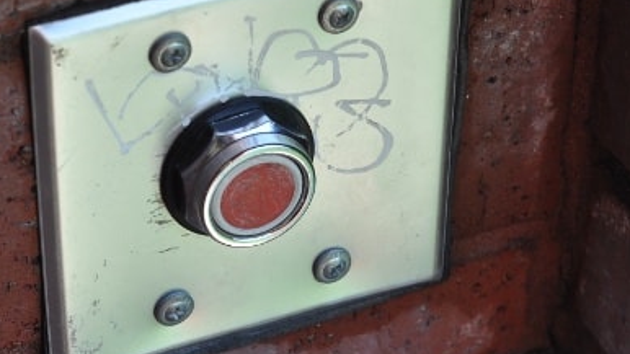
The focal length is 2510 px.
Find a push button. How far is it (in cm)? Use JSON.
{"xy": [240, 172], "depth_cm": 63.0}
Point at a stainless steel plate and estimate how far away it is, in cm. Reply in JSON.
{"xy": [235, 57], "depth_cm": 62.6}
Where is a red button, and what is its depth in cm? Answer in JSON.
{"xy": [260, 196], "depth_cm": 63.9}
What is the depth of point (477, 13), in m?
0.666
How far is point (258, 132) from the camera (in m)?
0.629
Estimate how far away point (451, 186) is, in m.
0.687
